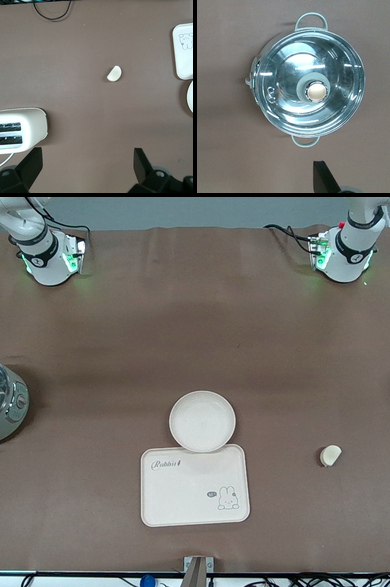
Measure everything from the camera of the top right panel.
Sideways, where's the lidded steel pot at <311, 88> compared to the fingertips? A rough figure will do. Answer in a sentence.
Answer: The side-to-side move that centers the gripper on the lidded steel pot at <311, 88> is 11 cm right.
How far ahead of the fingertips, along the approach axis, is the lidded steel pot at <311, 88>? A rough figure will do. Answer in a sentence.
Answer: Along the tool axis, the lidded steel pot at <311, 88> sits beyond the tool tip by 27 cm.
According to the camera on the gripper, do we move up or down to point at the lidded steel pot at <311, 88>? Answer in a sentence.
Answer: Pointing the TCP at the lidded steel pot at <311, 88> means moving it in the image up.
